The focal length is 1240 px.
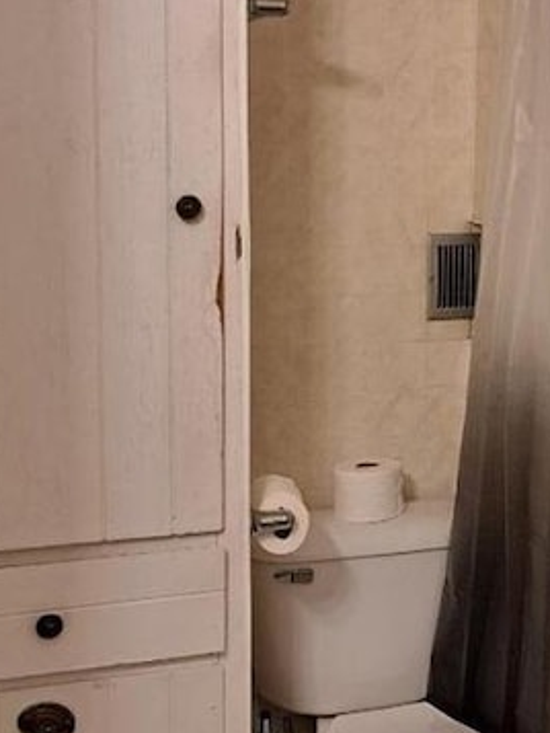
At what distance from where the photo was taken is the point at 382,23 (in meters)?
2.32

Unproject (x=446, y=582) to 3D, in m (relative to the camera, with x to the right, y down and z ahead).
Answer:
(0.31, 0.39, 2.24)

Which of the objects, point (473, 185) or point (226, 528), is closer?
point (226, 528)

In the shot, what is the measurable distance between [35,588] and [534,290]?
89 centimetres

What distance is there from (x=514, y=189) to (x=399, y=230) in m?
0.42

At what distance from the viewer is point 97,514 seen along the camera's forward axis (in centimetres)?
182

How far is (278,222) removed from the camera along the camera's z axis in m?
2.32

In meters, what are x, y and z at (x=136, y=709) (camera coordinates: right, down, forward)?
(-0.20, 0.50, 1.88)

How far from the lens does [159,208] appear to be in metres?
1.77

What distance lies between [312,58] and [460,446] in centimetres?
78

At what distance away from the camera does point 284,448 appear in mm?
2396

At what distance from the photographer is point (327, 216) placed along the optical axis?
2347 mm

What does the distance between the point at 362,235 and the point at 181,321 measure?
2.20 feet

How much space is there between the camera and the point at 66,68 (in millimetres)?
1704

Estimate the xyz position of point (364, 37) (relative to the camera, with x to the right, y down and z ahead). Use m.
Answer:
(0.17, -0.62, 2.31)

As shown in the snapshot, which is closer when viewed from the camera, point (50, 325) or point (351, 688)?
point (50, 325)

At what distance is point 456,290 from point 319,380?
12.8 inches

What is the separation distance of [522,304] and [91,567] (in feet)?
2.59

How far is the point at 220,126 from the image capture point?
5.80 ft

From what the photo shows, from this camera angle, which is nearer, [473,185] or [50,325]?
[50,325]

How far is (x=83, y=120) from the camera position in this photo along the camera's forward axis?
5.65 ft
